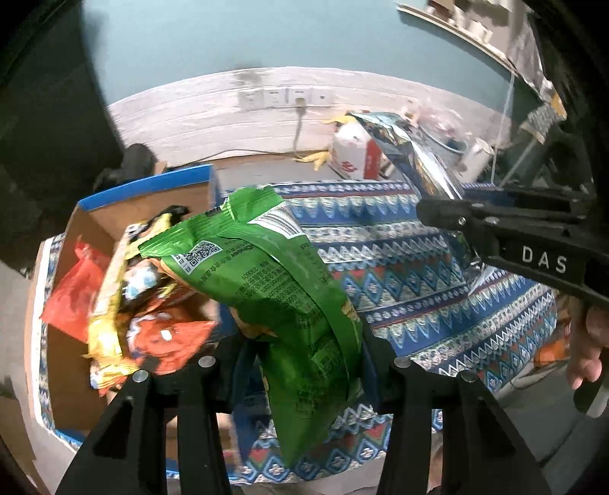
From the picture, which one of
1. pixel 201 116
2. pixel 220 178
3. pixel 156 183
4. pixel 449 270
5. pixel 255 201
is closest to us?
pixel 255 201

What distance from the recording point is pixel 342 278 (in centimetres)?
30.6

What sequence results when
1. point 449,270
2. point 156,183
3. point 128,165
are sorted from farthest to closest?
point 128,165 → point 449,270 → point 156,183

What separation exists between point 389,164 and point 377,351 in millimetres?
955

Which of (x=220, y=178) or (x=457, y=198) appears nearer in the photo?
(x=457, y=198)

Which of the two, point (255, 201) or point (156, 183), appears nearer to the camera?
point (255, 201)

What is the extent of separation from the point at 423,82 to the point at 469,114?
13.89 inches

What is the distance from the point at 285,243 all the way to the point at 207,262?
0.109 ft

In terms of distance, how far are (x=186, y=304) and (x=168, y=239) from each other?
176 millimetres

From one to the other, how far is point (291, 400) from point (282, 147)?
968 mm

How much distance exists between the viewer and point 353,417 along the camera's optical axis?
0.21 metres

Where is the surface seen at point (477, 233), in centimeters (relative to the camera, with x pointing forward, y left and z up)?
(9.0, -8.5, 1.1)

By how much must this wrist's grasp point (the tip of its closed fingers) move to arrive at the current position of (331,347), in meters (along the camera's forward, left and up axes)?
(-0.044, -0.011, -0.001)

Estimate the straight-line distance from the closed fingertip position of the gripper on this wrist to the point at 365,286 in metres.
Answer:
0.20

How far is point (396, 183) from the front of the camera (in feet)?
1.25

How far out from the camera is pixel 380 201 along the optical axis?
0.37m

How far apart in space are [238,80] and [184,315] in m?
0.76

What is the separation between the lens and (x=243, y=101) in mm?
676

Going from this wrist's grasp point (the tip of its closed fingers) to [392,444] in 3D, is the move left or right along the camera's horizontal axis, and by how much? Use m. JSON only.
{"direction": "right", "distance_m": 0.024}

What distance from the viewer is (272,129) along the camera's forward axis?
0.81 meters

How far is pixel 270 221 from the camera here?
4.05 inches

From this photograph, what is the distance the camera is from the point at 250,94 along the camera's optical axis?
0.66m

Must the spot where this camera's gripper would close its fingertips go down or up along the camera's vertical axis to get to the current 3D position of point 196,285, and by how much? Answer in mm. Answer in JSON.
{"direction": "up", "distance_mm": 25}

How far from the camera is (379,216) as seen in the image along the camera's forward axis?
36.4 centimetres

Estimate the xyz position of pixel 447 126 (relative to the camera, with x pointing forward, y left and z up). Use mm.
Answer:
(651, -541, 485)

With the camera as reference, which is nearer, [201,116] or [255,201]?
[255,201]

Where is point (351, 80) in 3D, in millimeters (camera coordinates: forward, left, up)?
(654, -175, 635)
